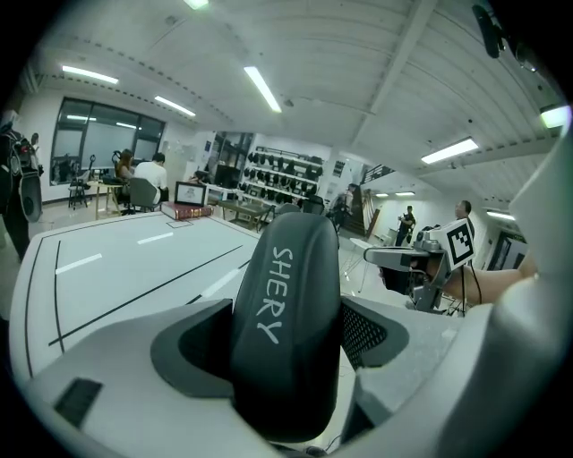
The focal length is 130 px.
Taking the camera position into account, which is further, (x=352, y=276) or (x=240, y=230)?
(x=352, y=276)

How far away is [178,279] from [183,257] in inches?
3.63

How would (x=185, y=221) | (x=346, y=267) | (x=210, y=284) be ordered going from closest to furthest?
(x=210, y=284)
(x=185, y=221)
(x=346, y=267)

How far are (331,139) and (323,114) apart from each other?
1007mm

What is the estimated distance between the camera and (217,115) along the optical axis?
9.942ft

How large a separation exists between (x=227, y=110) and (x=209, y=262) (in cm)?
452.0

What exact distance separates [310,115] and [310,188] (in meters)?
1.737

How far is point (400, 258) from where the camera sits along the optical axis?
0.173 m

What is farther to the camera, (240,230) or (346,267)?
(346,267)

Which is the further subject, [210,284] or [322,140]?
[322,140]

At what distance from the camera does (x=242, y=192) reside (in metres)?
3.401

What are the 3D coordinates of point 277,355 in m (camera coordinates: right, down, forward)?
(-0.006, 0.088, 0.074)

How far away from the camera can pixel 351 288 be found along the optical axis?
71.61 inches

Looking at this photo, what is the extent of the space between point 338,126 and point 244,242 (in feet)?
11.696

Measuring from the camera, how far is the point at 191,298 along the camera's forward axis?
8.55 inches

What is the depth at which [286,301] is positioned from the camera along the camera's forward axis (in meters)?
0.080

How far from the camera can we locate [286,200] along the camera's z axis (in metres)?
3.397

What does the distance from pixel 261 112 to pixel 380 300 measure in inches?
185.23

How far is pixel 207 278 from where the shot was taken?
284mm

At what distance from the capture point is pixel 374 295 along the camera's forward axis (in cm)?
173.9

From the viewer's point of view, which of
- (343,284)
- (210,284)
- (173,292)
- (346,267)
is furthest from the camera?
(346,267)

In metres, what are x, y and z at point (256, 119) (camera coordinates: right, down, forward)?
(-0.848, -3.204, 3.210)

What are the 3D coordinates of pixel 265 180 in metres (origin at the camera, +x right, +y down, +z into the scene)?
(-0.532, -1.303, 3.371)
